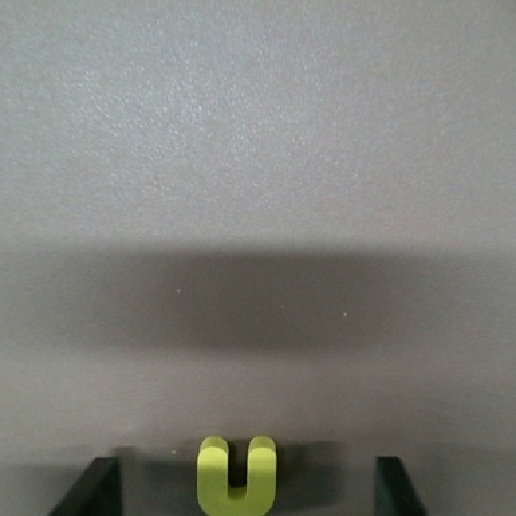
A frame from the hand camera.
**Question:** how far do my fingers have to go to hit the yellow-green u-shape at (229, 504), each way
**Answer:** left by 0.5 cm, down by 0.3 cm and back by 1.1 cm

